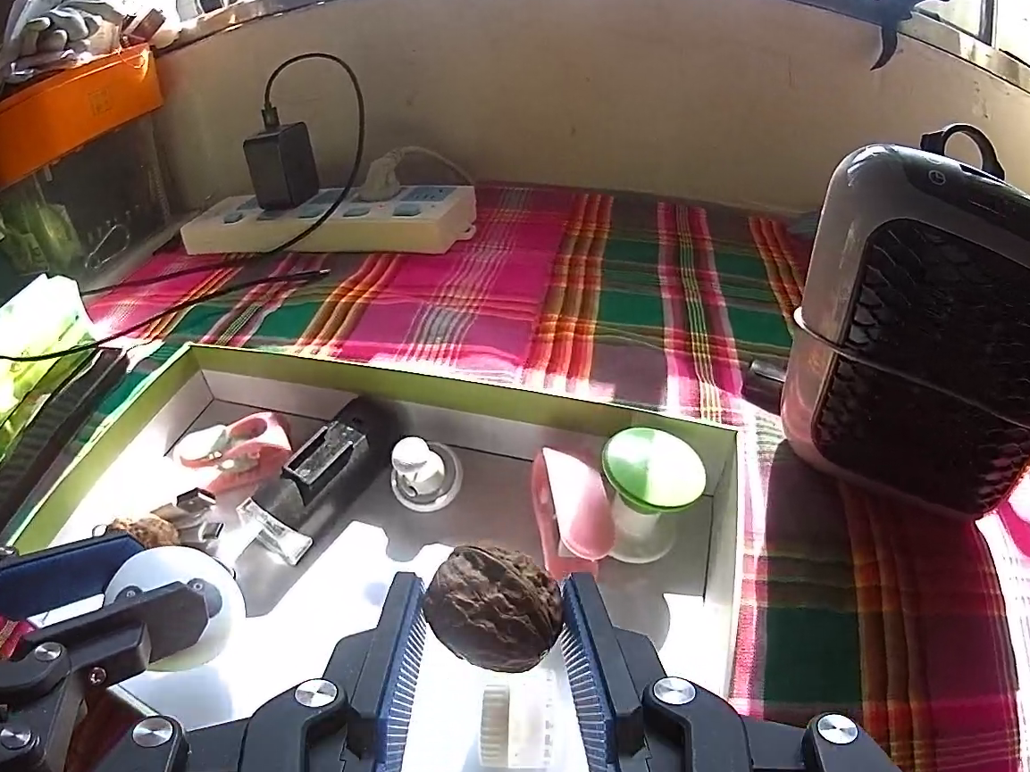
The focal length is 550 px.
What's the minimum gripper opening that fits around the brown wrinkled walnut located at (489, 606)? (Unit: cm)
2.9
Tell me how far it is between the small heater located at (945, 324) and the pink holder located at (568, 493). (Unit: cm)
13.8
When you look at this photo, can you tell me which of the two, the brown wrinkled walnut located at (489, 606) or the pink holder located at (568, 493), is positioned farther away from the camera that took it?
pink holder
